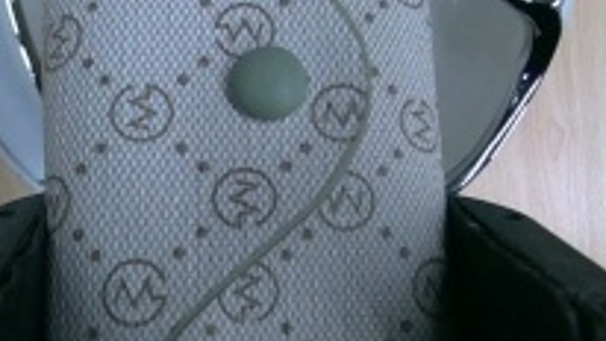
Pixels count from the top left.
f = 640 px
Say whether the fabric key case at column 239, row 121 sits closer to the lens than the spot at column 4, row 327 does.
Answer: no
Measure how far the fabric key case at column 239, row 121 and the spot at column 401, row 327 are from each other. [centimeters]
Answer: 3.5
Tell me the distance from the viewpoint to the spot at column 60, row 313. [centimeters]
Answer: 7.9
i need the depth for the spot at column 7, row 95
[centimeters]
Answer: 18.1
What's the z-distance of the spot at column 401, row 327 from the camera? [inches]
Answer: 3.4
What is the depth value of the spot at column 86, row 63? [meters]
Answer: 0.083
